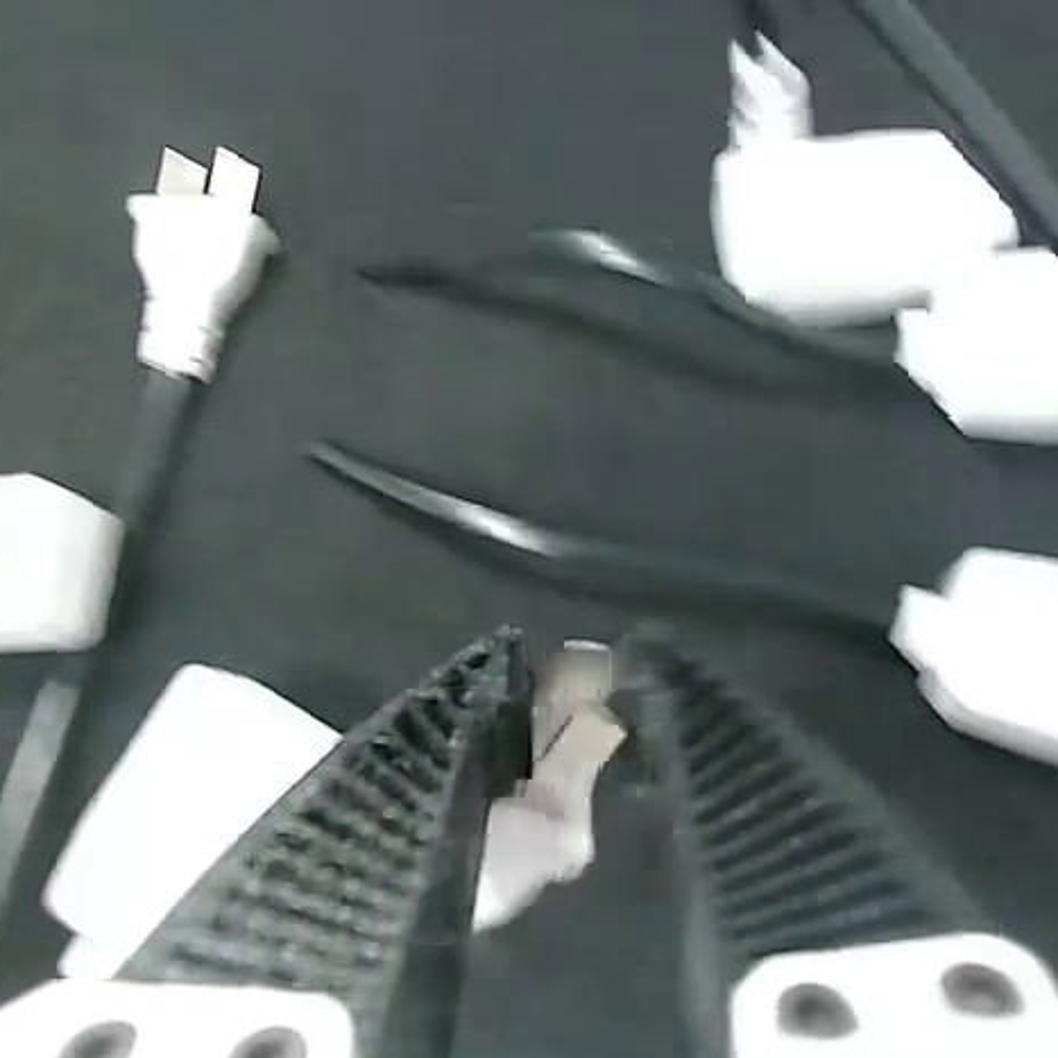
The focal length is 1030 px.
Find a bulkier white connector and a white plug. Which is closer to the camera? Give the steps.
Bulkier white connector: at (200, 243), depth ≈ 22.6 cm
White plug: at (1016, 352), depth ≈ 19.3 cm
Depths: 19.3 < 22.6
Closer: white plug
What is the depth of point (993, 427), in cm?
20.4
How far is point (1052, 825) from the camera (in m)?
0.182
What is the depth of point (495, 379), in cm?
22.0
